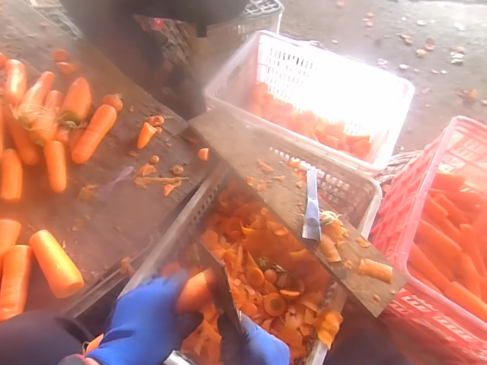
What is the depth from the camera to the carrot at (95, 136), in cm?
63.7
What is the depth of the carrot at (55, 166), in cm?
59.0
